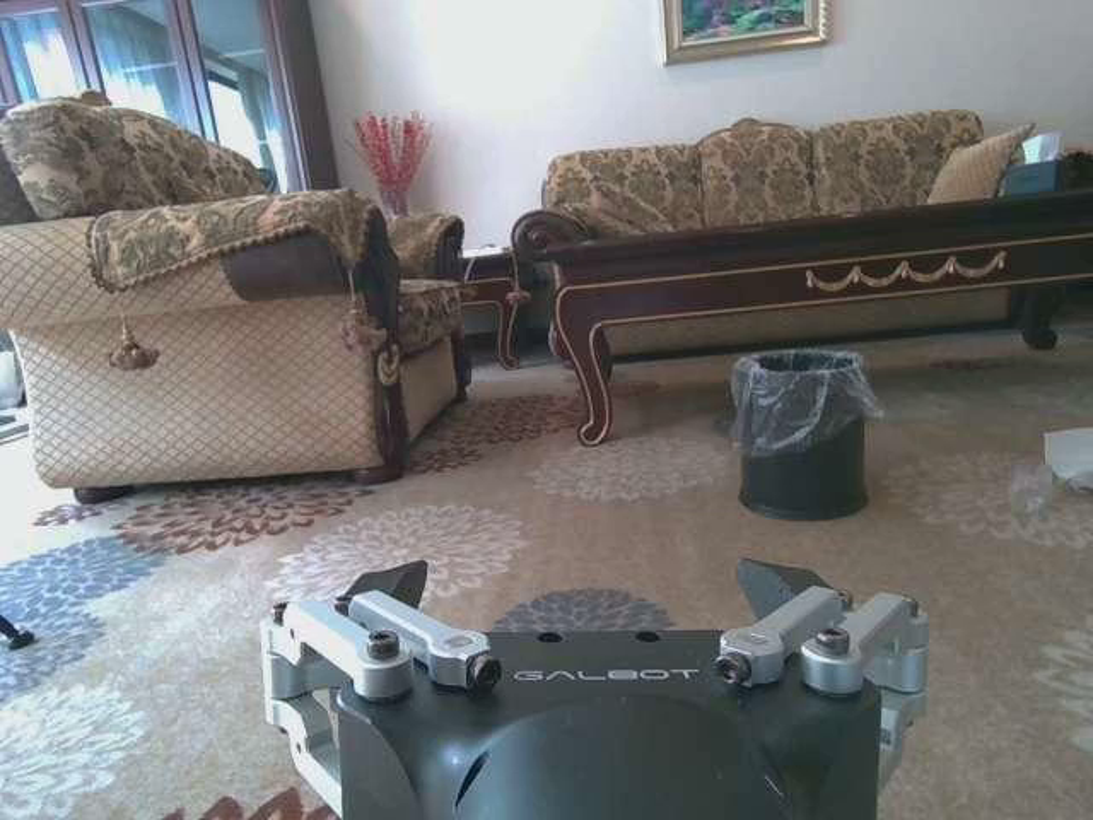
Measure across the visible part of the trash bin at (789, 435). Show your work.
Physical size ≈ 21.2 cm
Endpoints: (733, 435), (863, 435)
Size in pixels = 863 − 733 = 130 px
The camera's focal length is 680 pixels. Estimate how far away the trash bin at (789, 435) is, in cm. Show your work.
Distance from the camera = focal length × physical size ÷ size in pixels = 680 × 21.2 ÷ 130 = 110.9 cm
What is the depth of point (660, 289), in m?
1.63
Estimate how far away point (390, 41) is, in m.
3.46
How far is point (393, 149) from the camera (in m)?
3.48
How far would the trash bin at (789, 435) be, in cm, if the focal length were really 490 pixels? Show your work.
Distance from the camera = focal length × physical size ÷ size in pixels = 490 × 21.2 ÷ 130 = 79.9 cm
